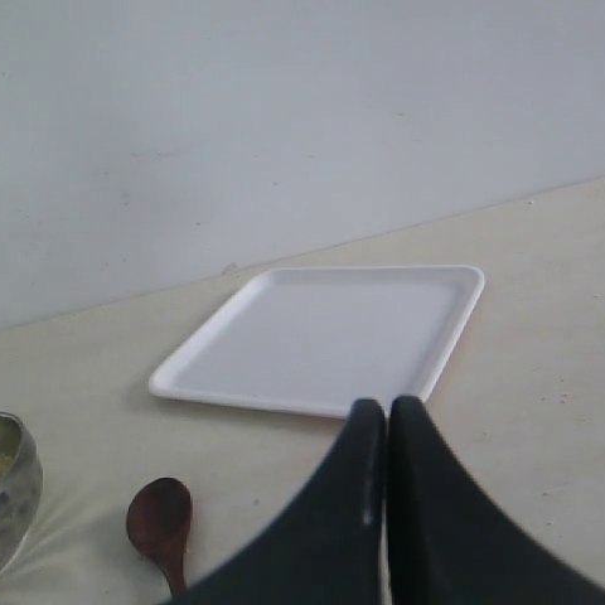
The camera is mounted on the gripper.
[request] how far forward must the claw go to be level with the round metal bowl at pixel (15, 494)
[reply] about 22.4 cm
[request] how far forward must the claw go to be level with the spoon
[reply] about 21.7 cm
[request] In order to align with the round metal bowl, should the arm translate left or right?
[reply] left
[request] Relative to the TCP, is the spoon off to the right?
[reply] no
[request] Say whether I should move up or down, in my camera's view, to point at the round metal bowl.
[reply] down
